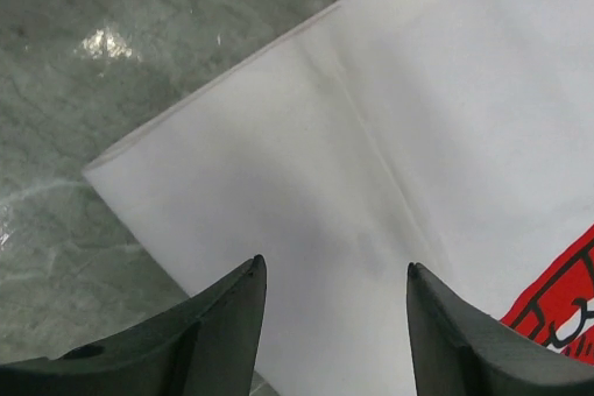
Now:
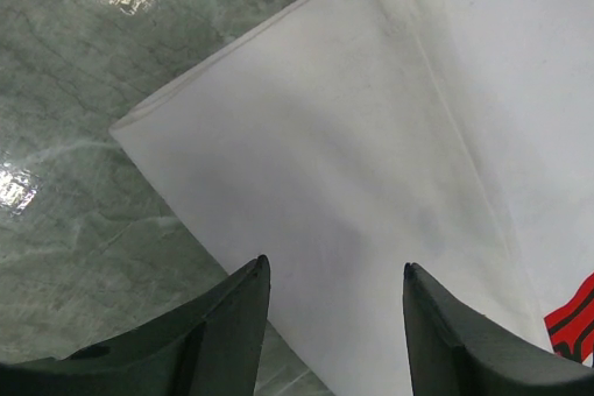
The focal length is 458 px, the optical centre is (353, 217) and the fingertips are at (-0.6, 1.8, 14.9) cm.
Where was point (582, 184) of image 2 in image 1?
[508, 209]
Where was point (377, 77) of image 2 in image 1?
[313, 122]
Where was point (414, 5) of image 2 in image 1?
[339, 63]
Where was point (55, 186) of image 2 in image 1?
[33, 220]
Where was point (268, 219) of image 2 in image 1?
[223, 245]
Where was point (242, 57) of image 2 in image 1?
[196, 108]
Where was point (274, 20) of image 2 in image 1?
[223, 77]
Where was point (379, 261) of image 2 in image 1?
[326, 281]
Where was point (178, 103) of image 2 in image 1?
[142, 147]
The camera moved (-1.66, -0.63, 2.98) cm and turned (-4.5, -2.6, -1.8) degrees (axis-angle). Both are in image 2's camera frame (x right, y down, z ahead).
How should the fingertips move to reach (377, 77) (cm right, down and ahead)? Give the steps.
In image 1: (313, 122)
Lens distortion: small
With the camera's turn undone = (313, 122) rotated by (4.5, 2.6, 1.8) degrees = (337, 83)
Disparity in x = 337 - 377 = -40 px
Pixels from centre = 337 - 353 = -16 px
Depth = (focal length × move right - pixels from centre × move ahead) / disparity = (458 × (-1.66) - (-16) × 2.98) / (-40) = (-760.28 - (-47.68)) / (-40) = -712.6 / (-40) = 17.8 cm
Right of the camera = (x - centre x) × depth / focal length = (377 - 353) × 17.8 / 458 = 0.9 cm
Down from the camera = (y - centre y) × depth / focal length = (77 - 217) × 17.8 / 458 = -5.4 cm
From the fingertips = (right, down, depth) - fingertips = (0.9, -5.4, 17.8) - (-0.6, 1.8, 14.9) = (1.5, -7.2, 2.9) cm
Is that point where the fingertips would close? no
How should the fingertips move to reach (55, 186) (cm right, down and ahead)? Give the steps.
In image 1: (33, 220)
Lens distortion: small
With the camera's turn undone = (33, 220) rotated by (4.5, 2.6, 1.8) degrees = (63, 175)
Disparity in y = 175 - 186 = -11 px
Pixels from centre = 175 - 217 = -42 px
Depth = (focal length × move down - pixels from centre × move ahead) / disparity = (458 × (-0.63) - (-42) × 2.98) / (-11) = (-288.54 - (-125.16)) / (-11) = -163.38 / (-11) = 14.9 cm
Right of the camera = (x - centre x) × depth / focal length = (55 - 353) × 14.9 / 458 = -9.7 cm
Down from the camera = (y - centre y) × depth / focal length = (186 - 217) × 14.9 / 458 = -1.0 cm
From the fingertips = (right, down, depth) - fingertips = (-9.7, -1.0, 14.9) - (-0.6, 1.8, 14.9) = (-9.1, -2.8, 0.0) cm
Is that point where the fingertips would close? no
